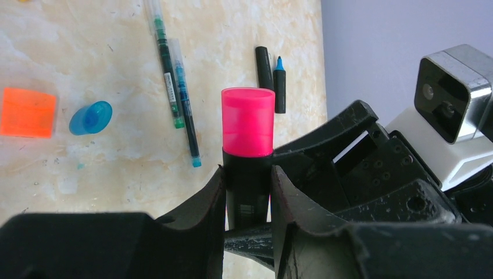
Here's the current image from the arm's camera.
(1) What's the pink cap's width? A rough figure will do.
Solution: 1 inch.
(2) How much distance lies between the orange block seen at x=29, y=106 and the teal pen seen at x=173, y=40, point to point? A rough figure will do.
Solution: 6 inches.
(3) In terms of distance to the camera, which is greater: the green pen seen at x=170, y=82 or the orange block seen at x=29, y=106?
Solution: The green pen.
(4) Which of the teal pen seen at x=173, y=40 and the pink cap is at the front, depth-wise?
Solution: The pink cap.
